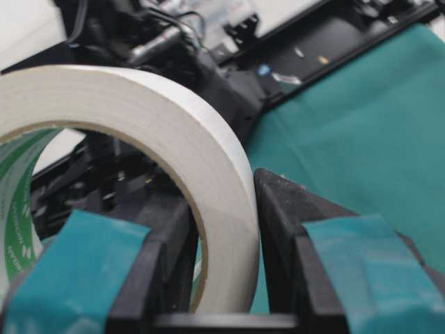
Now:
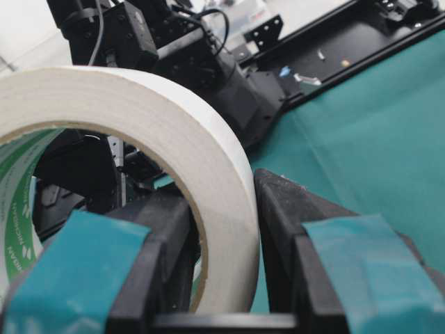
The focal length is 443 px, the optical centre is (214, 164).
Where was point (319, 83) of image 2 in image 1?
[298, 82]
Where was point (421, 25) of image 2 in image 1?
[398, 21]
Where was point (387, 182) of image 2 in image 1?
[369, 181]
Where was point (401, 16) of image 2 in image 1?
[378, 12]
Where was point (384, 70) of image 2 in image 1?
[362, 68]
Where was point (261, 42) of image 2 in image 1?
[240, 41]
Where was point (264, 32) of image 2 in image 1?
[243, 31]
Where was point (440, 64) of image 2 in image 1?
[416, 60]
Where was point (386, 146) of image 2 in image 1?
[367, 145]
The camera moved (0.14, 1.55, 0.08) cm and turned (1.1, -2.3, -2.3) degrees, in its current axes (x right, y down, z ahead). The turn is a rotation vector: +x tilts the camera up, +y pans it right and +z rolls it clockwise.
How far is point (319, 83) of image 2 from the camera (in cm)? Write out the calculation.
In image 1: (298, 82)
Lens distortion: small
Without the rotation = (298, 82) rotated by (-1.1, 2.3, 2.3) degrees = (319, 94)
Parallax in y = 94 - 83 = 11 px
Pixels from centre = 94 - 164 = -70 px
Depth = (focal length * move down - pixels from centre * move ahead) / parallax = (443 * 1.55 - (-70) * 0.08) / 11 = (686.65 - (-5.6)) / 11 = 692.25 / 11 = 62.9 cm
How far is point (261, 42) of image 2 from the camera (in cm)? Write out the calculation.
In image 1: (240, 41)
Lens distortion: small
Without the rotation = (240, 41) rotated by (-1.1, 2.3, 2.3) degrees = (262, 51)
Parallax in y = 51 - 42 = 9 px, too small to triangulate
Depth ~ 78.1 cm
